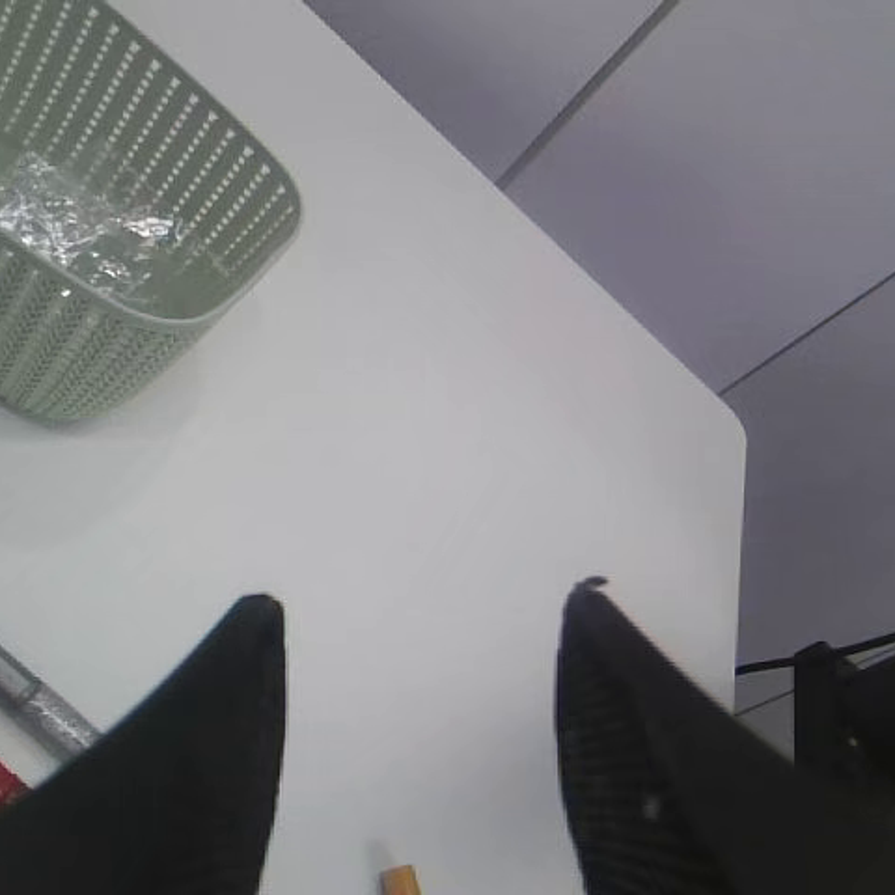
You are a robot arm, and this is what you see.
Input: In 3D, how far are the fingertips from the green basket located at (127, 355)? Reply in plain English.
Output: The distance separating the green basket located at (127, 355) from the fingertips is 25 centimetres.
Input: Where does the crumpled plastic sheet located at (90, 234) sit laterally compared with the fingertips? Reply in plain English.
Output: To line the gripper up with the crumpled plastic sheet located at (90, 234), it needs to move 15 centimetres left.
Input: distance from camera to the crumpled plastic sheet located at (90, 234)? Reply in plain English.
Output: The depth of the crumpled plastic sheet located at (90, 234) is 42 centimetres.
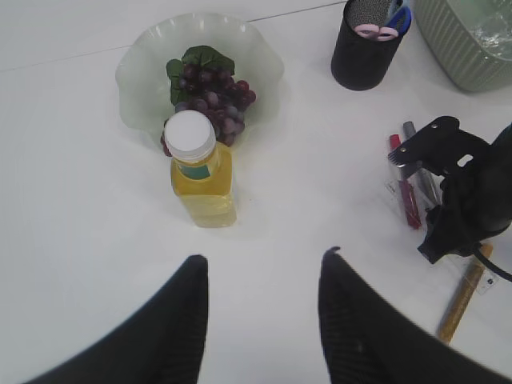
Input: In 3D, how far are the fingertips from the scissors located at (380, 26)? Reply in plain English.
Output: The distance separating the scissors located at (380, 26) from the fingertips is 45 centimetres.
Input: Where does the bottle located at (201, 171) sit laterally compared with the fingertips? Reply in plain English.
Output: To line the gripper up with the bottle located at (201, 171), it needs to move 5 centimetres left.
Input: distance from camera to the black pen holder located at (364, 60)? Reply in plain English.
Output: The depth of the black pen holder located at (364, 60) is 50 centimetres.
